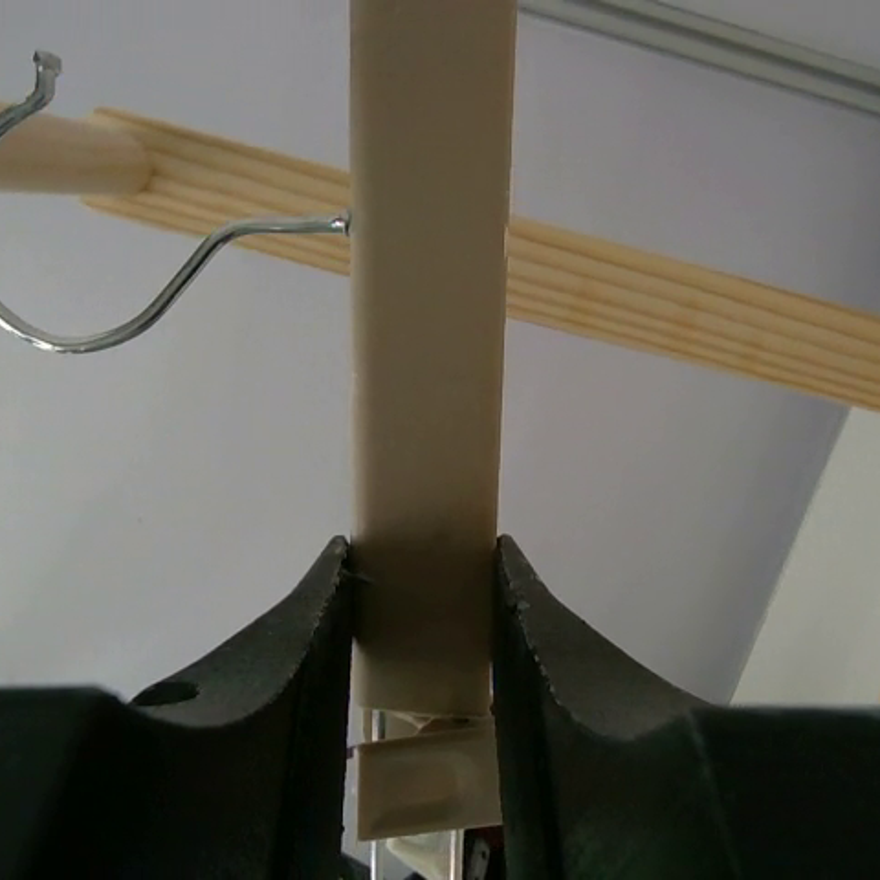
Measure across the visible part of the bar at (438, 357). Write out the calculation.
Actual size ≈ 2.6 cm
Endpoints: (354, 357), (501, 357)
Apparent size = 501 − 354 = 147 px
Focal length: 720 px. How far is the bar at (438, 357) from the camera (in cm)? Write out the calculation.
Distance from the camera = focal length × actual size / apparent size = 720 × 2.6 / 147 = 12.7 cm
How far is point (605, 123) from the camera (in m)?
0.643
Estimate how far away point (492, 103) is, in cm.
11.8
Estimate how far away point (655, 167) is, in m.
0.656
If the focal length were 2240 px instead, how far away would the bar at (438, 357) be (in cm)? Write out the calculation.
Distance from the camera = focal length × actual size / apparent size = 2240 × 2.6 / 147 = 39.6 cm
